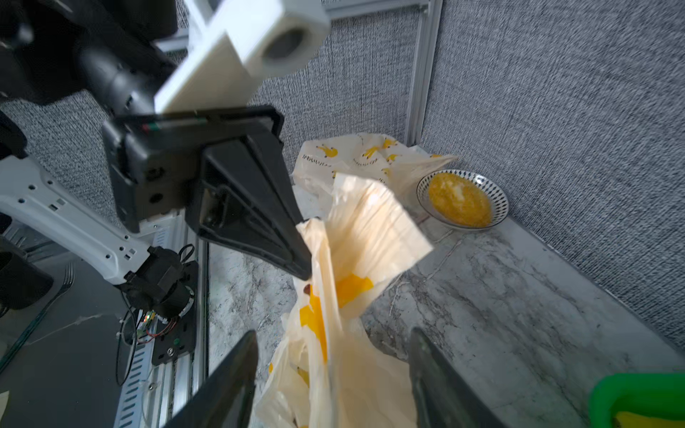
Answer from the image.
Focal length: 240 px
To face the green basket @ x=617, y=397 head-on, the hand should translate 12.5 inches right and 8.3 inches down.
The along-axis distance from the fingertips to the green basket works out to 3.6 inches.
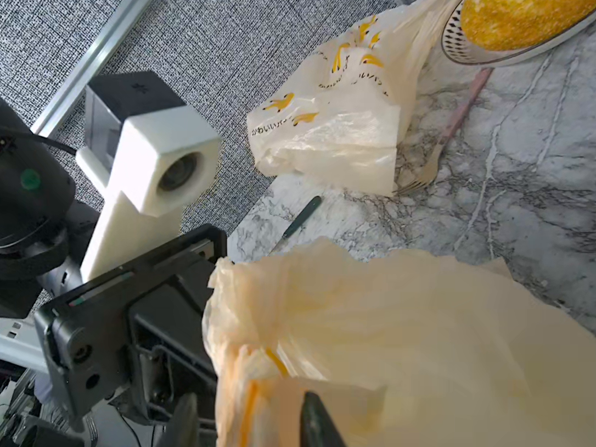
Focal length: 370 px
The along-axis distance from the fingertips to the bag @ x=329, y=128 works out to 16.8 inches.
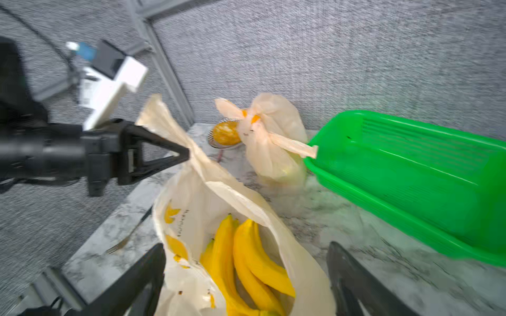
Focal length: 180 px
The along-axis distance from the fingertips to the banana @ x=266, y=301 works out to 4.7 inches.
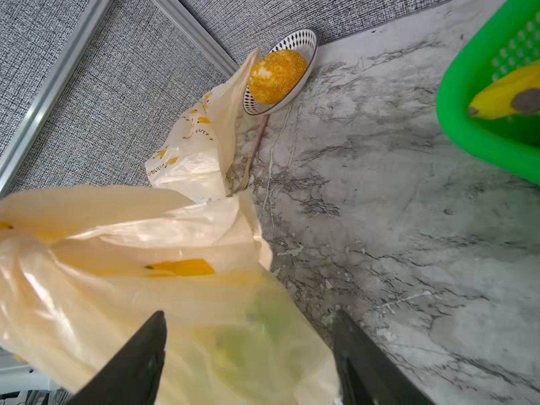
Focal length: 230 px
The along-axis distance from the fingertips to the green basket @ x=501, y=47 works out to 5.7 inches.
